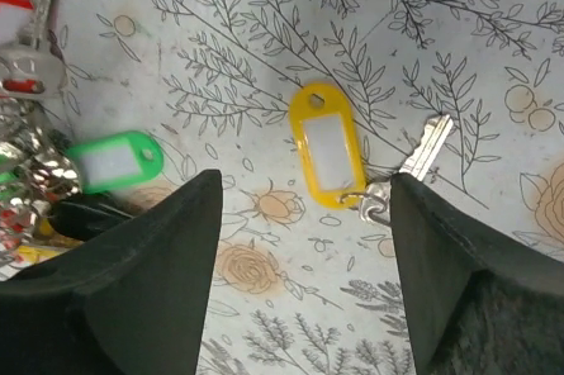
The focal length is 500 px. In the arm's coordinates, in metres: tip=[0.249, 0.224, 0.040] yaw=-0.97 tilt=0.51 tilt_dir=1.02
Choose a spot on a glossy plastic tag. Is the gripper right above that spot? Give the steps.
Glossy plastic tag: at (323, 132)
Where the gripper would land: (327, 133)
Offset right in the picture ≈ -0.001 m
Offset up in the picture ≈ 0.000 m
Picture right, in the arm's axes = (cos(yaw), sin(yaw)) = (cos(-0.97), sin(-0.97)) = (0.565, -0.825)
Picture up, in the arm's axes = (-sin(yaw), cos(yaw)) = (0.825, 0.565)
Move = offset right * picture right + offset up * picture up = -0.001 * (0.565, -0.825) + 0.000 * (0.825, 0.565) = (-0.001, 0.001) m
Goal = tip + move = (0.249, 0.224) + (-0.001, 0.001) = (0.248, 0.225) m
Distance to move = sqrt((-0.001)^2 + 0.001^2) = 0.001 m
Lined up (within 0.02 m)? 0.001 < 0.02, so yes
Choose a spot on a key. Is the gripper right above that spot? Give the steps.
Key: at (374, 203)
Where the gripper would land: (327, 133)
Offset right in the picture ≈ 0.018 m
Offset up in the picture ≈ -0.028 m
Picture right, in the arm's axes = (cos(yaw), sin(yaw)) = (cos(-0.97), sin(-0.97)) = (0.565, -0.825)
Picture up, in the arm's axes = (-sin(yaw), cos(yaw)) = (0.825, 0.565)
Move = offset right * picture right + offset up * picture up = 0.018 * (0.565, -0.825) + (-0.028) * (0.825, 0.565) = (-0.013, -0.031) m
Goal = tip + move = (0.249, 0.224) + (-0.013, -0.031) = (0.236, 0.193) m
Distance to move = sqrt((-0.013)^2 + (-0.031)^2) = 0.034 m
Lined up (within 0.02 m)? 0.034 >= 0.02, so no
